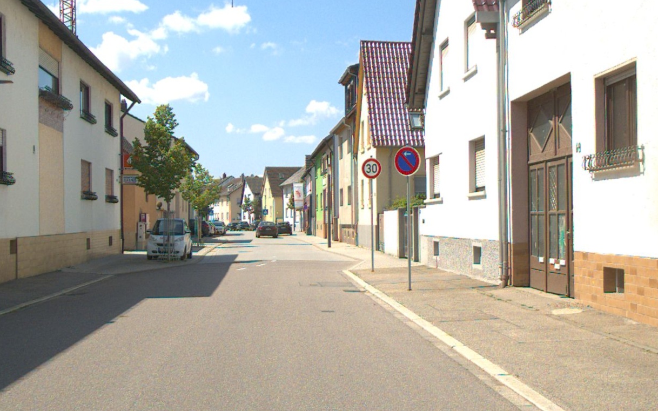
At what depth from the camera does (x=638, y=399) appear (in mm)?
7331

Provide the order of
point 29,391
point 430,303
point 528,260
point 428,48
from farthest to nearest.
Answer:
point 428,48 → point 528,260 → point 430,303 → point 29,391

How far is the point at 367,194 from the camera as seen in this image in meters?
45.7

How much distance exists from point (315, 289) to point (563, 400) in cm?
1274

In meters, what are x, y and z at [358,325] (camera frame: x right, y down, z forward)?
(0.43, 1.70, 12.87)

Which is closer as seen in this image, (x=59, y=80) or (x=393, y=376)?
(x=393, y=376)

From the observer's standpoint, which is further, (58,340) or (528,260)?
(528,260)

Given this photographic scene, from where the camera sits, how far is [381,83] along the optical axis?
145ft

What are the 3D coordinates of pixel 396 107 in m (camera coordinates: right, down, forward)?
(3.34, -4.64, 43.39)

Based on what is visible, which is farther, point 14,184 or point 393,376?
point 14,184

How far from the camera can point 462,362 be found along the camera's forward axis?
31.3 ft

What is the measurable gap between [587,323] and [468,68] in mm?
10902

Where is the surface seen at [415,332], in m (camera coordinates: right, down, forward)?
(1.20, 1.69, 12.11)

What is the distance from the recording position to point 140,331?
12.2 m

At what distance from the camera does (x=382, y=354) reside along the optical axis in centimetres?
1010

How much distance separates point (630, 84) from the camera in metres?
12.6

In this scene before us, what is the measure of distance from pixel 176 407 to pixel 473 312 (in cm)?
794

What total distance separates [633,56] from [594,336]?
3770mm

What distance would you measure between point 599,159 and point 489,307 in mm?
3089

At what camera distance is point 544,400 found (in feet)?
24.2

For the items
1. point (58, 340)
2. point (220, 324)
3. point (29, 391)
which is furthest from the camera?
point (220, 324)

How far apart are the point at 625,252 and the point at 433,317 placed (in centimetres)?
304

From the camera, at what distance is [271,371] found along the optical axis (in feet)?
28.9
